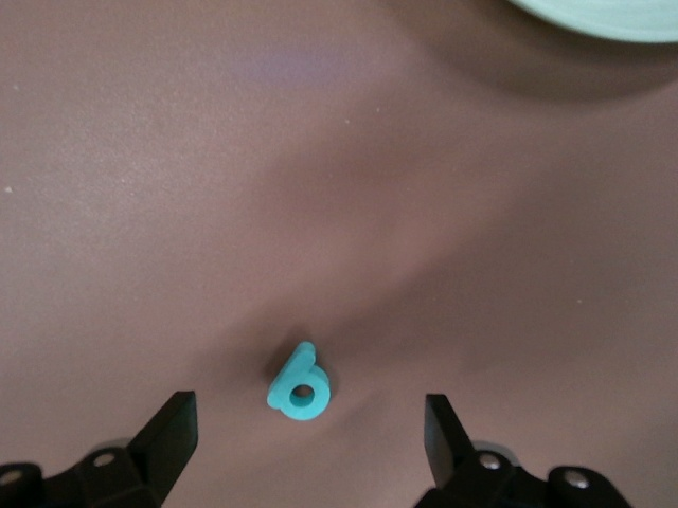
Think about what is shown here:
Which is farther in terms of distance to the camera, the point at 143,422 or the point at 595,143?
the point at 143,422

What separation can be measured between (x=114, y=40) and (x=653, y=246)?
0.232 m

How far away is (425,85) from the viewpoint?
0.157 m

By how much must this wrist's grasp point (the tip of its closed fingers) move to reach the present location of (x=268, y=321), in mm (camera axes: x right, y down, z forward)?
(-21, -31, 14)

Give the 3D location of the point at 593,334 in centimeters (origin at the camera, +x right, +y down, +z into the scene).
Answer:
(11.4, 3.6, 18.3)

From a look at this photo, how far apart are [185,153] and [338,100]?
0.207 feet

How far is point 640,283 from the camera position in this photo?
17.8 cm

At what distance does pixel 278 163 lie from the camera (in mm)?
162

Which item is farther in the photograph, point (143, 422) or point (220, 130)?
point (143, 422)

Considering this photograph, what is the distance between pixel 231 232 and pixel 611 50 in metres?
0.164

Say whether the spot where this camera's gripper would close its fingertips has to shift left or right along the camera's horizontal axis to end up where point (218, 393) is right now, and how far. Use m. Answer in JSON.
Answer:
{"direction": "left", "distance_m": 0.045}

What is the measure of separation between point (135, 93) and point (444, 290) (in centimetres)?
14.6

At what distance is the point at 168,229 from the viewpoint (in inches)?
6.56

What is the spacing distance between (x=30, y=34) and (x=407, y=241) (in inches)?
6.36

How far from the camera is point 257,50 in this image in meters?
0.152

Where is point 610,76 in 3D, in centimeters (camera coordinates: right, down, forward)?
(10.4, -6.9, 15.7)

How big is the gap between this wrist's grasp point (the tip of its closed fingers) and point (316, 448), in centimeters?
4.3

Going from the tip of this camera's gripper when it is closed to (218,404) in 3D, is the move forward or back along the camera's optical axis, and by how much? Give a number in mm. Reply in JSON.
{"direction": "forward", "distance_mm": 22}

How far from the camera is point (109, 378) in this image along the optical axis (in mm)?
181

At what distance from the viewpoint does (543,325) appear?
182mm

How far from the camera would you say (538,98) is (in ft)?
0.520

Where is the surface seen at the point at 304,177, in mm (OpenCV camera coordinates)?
(-15, -31, 164)

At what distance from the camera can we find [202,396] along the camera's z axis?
0.606 feet

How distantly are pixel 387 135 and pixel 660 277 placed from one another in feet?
0.445
